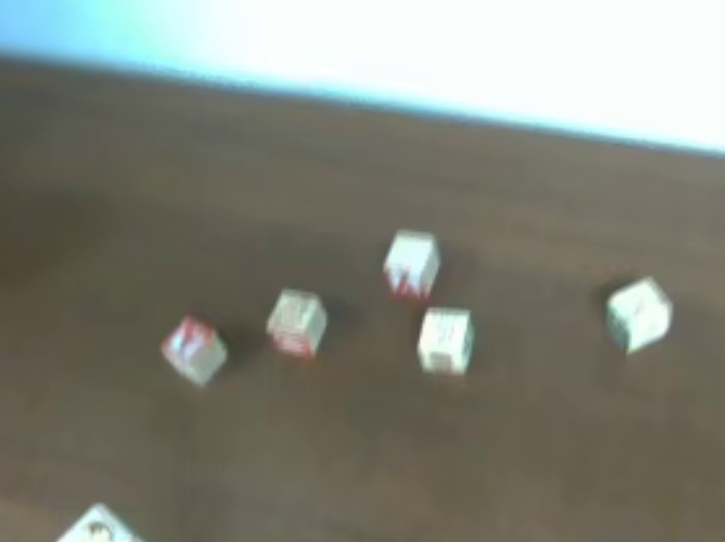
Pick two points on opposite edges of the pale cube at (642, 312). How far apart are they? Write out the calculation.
Physical size ≈ 4.4 cm
Edges: (610, 329), (668, 300)
Size in pixels = sqrt((668 - 610)^2 + (329 - 300)^2) = 65 px
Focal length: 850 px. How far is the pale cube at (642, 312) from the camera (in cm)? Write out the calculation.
Distance = focal length * physical size / size in pixels = 850 * 4.4 / 65 = 57.5 cm
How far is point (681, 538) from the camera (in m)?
0.51
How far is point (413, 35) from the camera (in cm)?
70.0
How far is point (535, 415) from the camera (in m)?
0.57
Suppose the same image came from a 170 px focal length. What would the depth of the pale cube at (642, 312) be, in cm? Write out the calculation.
Distance = focal length * physical size / size in pixels = 170 * 4.4 / 65 = 11.5 cm
